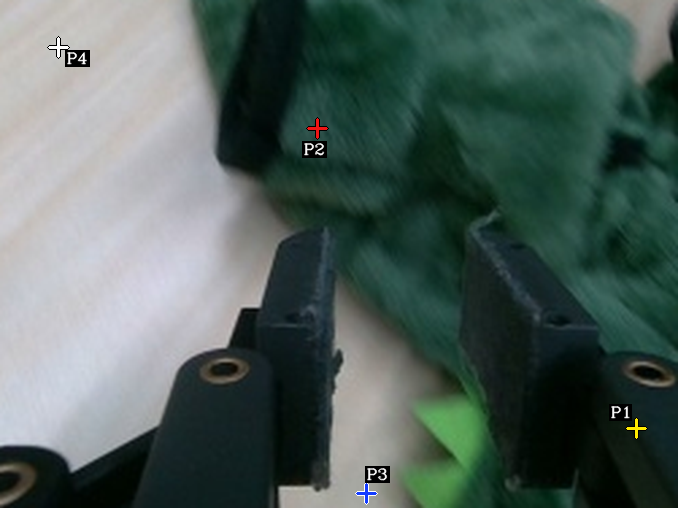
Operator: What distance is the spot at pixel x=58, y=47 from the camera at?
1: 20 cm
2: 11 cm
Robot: 1
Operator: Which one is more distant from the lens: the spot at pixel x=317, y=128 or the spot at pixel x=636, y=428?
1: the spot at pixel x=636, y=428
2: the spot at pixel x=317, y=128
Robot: 2
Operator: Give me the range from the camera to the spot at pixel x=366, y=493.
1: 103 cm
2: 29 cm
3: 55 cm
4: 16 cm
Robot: 4
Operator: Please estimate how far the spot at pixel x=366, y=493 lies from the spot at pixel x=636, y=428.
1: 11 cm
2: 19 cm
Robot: 1
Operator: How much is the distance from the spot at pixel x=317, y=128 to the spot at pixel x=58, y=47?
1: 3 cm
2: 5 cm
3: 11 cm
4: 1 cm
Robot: 3
